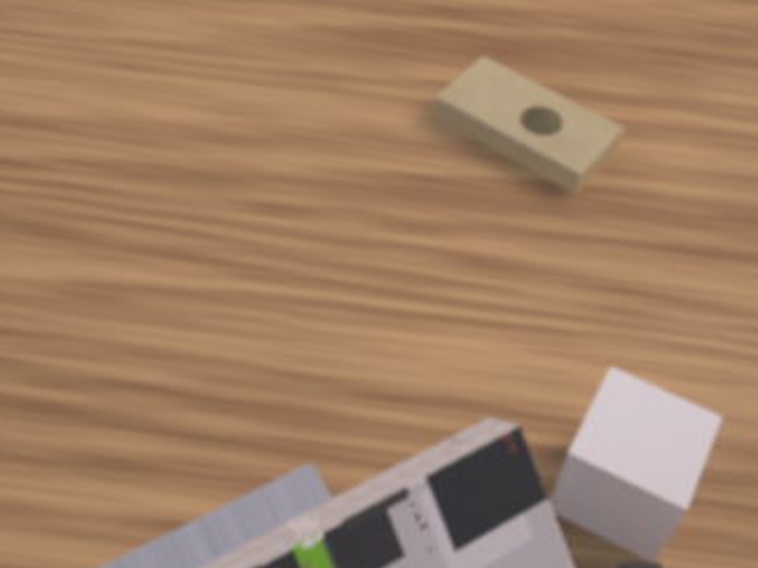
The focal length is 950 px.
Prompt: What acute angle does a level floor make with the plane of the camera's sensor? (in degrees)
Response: 38 degrees

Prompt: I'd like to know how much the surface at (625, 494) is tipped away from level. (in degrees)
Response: 89 degrees

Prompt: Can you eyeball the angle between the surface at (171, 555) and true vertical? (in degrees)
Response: 90 degrees

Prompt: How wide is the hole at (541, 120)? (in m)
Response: 0.015m

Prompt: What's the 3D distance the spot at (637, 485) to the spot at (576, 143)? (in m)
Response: 0.142m

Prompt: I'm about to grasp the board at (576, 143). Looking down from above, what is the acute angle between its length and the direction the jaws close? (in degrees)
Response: 36 degrees

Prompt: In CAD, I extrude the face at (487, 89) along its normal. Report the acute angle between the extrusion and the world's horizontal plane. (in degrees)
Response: 90 degrees

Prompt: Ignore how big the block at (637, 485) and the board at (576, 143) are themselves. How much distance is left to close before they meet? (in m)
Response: 0.092m

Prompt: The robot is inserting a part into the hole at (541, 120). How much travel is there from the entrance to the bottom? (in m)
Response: 0.008m

